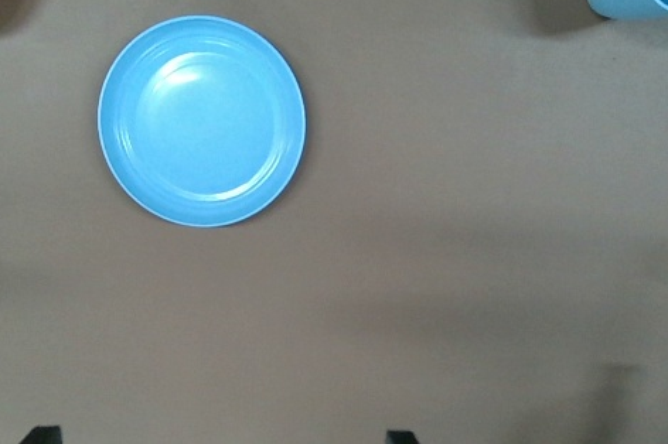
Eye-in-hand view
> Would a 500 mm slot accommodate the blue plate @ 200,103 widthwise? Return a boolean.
True
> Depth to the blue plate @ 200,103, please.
Approx. 53.7 cm
